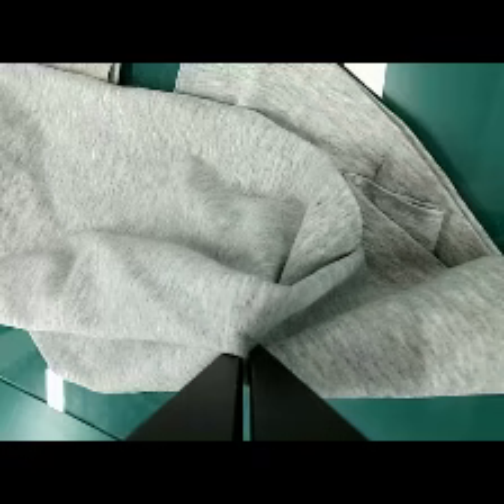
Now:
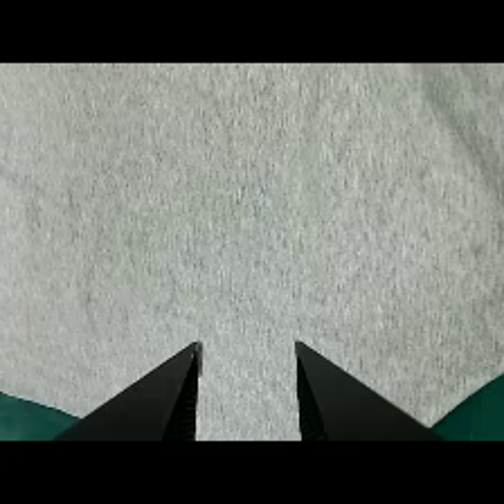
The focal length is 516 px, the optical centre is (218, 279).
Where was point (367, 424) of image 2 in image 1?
on the gripper
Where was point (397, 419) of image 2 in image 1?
on the gripper
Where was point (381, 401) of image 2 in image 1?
on the gripper
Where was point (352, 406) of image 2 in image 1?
on the gripper
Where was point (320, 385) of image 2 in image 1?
on the gripper
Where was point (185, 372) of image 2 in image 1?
on the gripper
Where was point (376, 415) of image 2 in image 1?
on the gripper
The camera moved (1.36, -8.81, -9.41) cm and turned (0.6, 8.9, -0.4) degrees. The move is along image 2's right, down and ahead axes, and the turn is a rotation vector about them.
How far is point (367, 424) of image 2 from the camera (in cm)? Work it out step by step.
Same point in image 1: it moves with the camera, so can't triangulate
Depth ≈ 11.4 cm
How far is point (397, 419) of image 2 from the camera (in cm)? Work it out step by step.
Same point in image 1: it moves with the camera, so can't triangulate
Depth ≈ 11.5 cm
